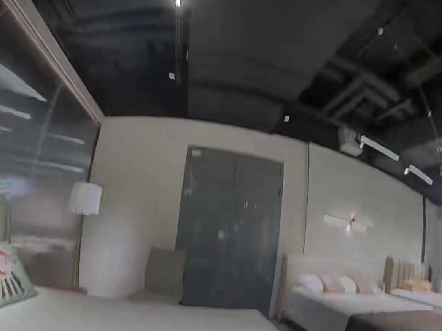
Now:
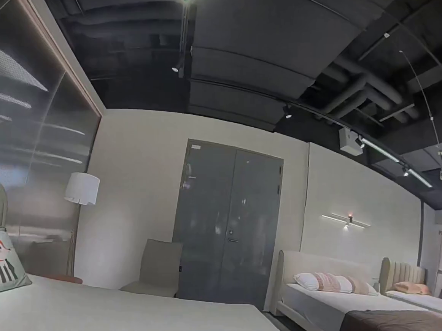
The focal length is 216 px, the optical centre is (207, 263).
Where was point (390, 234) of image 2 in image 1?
[393, 232]
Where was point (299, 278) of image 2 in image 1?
[303, 282]
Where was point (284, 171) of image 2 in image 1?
[285, 174]
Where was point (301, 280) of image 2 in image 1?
[305, 283]
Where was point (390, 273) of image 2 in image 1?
[394, 271]
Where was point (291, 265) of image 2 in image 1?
[295, 268]
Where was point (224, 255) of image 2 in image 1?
[228, 260]
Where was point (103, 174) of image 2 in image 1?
[105, 183]
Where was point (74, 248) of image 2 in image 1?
[79, 258]
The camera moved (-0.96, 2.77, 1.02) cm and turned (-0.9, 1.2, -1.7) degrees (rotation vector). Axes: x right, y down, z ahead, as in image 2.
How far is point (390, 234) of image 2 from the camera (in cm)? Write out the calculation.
Same point in image 1: (393, 232)
Lens distortion: too large to triangulate
Estimated depth ≈ 332.4 cm
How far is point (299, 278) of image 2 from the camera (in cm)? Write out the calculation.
Same point in image 1: (303, 282)
Lens distortion: too large to triangulate
Estimated depth ≈ 273.6 cm
